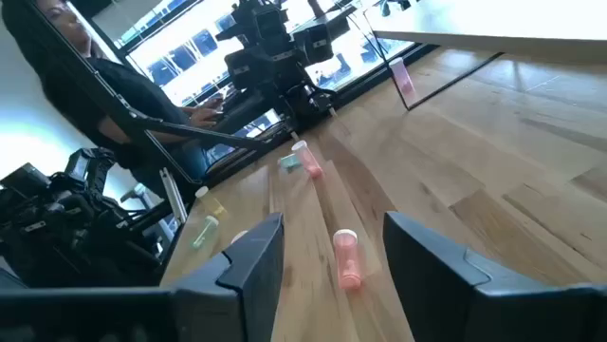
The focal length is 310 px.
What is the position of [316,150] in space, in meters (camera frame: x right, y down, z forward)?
(0.013, -0.040, 0.622)

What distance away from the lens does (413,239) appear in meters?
0.083

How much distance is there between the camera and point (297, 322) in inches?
12.07

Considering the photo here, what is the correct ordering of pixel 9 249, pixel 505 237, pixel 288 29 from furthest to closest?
pixel 9 249 → pixel 288 29 → pixel 505 237

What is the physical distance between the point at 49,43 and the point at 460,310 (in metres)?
0.794

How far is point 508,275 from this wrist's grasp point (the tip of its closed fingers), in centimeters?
5.5

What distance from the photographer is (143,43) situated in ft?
9.449

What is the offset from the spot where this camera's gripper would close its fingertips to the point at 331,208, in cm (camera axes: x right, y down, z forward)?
(2.0, 3.5, 32.3)

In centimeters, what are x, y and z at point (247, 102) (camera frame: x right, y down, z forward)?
(-22.6, -24.7, 110.7)

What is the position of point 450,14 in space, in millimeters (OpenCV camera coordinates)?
(152, -168, 330)

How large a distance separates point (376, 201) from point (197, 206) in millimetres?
494

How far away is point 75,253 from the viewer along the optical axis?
802 millimetres

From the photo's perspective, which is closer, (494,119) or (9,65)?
(494,119)

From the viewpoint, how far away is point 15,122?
205.7 cm

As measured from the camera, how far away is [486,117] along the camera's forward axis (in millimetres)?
410

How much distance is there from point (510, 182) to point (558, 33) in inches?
6.57

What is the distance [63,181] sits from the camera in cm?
77.8

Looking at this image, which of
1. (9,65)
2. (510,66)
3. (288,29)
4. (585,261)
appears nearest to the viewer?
(585,261)

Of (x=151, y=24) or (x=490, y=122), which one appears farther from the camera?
(x=151, y=24)

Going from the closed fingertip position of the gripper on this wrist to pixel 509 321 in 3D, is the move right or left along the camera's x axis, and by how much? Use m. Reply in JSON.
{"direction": "right", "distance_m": 0.023}

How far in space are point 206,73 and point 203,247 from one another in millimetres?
2904

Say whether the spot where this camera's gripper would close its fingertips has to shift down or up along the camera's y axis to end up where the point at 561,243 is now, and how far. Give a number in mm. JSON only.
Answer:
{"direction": "down", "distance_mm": 38}

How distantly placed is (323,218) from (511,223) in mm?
222

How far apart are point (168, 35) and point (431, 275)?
341.1 cm

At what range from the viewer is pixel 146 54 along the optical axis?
292.0cm

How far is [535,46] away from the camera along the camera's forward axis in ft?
0.613

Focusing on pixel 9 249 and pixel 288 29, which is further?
pixel 9 249
